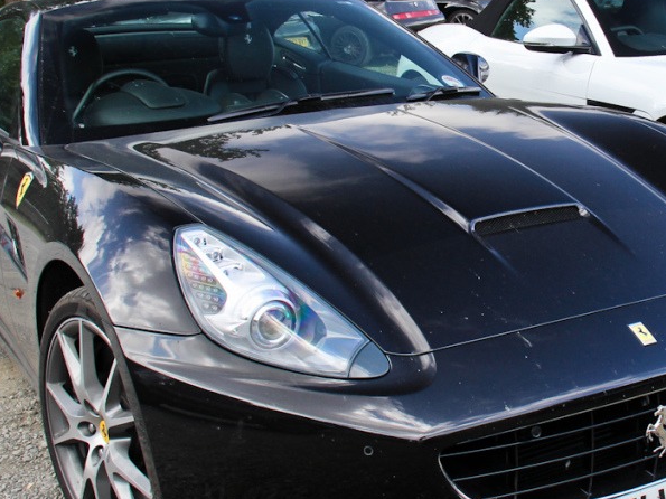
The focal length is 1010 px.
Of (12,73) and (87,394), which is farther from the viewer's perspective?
(12,73)

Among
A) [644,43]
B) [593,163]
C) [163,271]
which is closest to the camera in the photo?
[163,271]

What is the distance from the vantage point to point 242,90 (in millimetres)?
3224

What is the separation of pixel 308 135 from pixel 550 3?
3.22m

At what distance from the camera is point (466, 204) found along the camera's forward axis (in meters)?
2.42

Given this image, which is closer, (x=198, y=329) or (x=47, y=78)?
(x=198, y=329)

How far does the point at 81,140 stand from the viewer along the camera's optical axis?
2.99 m

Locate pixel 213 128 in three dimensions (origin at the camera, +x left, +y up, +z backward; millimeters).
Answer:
(342, 355, -3001)

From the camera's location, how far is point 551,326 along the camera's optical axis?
208 cm

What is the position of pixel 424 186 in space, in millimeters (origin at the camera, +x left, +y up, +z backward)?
(-227, 156, -2493)

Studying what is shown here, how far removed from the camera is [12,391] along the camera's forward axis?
12.1 feet

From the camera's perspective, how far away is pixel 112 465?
7.93 feet

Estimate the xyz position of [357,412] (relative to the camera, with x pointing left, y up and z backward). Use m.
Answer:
(-0.05, -0.31, -1.96)

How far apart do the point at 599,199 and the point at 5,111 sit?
186 centimetres

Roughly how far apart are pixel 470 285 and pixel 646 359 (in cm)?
40

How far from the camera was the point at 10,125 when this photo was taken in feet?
10.4

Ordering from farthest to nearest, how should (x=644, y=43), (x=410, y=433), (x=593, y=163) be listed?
(x=644, y=43)
(x=593, y=163)
(x=410, y=433)

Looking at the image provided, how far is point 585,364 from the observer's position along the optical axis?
78.7 inches

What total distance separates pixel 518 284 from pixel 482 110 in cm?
107

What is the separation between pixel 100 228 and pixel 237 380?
0.63 m

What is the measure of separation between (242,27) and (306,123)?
586mm

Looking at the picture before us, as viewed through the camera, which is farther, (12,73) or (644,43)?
(644,43)

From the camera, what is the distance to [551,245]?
7.55 feet
